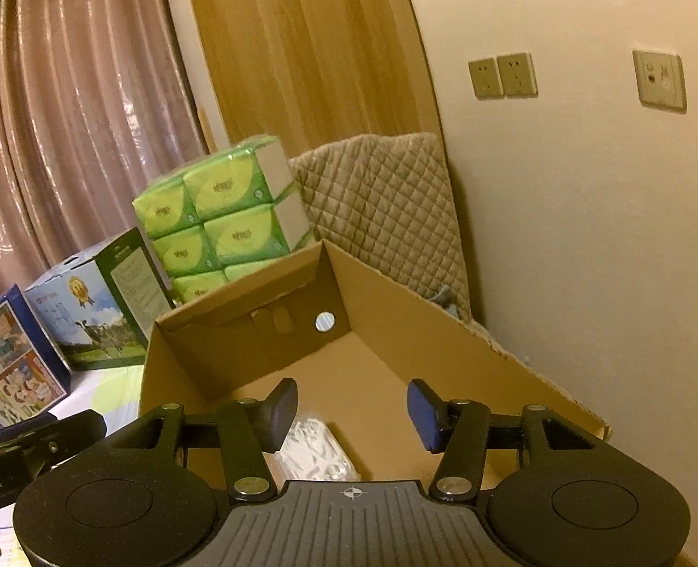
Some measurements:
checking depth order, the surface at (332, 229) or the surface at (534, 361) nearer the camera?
the surface at (332, 229)

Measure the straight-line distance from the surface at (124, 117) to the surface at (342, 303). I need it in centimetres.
131.9 cm

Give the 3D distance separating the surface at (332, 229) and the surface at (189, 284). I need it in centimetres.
29.7 cm

